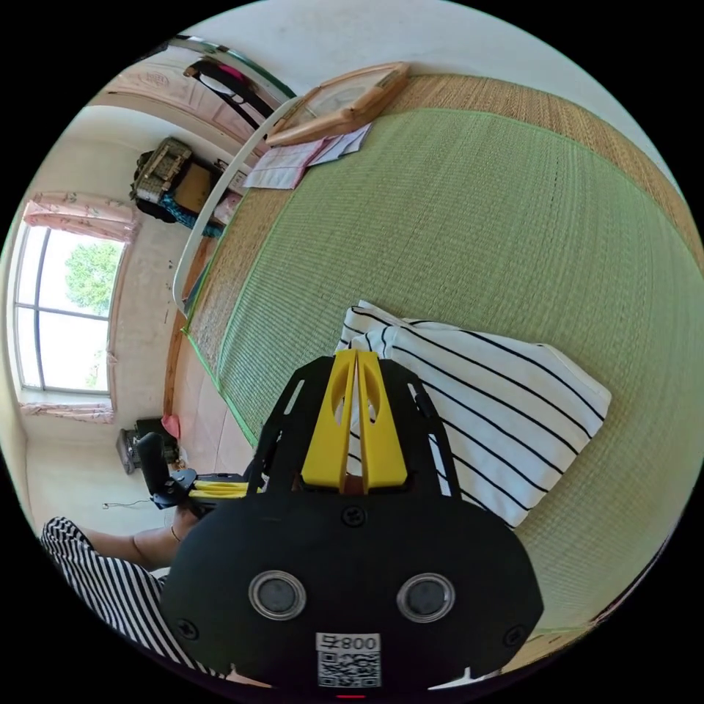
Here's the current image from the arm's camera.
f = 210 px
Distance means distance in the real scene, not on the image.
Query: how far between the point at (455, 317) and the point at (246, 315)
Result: 0.379 m
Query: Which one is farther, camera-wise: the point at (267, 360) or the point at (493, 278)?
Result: The point at (267, 360)
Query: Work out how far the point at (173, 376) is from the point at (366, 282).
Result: 3.457 m
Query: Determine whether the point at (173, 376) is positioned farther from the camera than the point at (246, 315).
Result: Yep
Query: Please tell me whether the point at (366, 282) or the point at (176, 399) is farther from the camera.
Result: The point at (176, 399)
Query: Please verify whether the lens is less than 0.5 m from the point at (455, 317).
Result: Yep
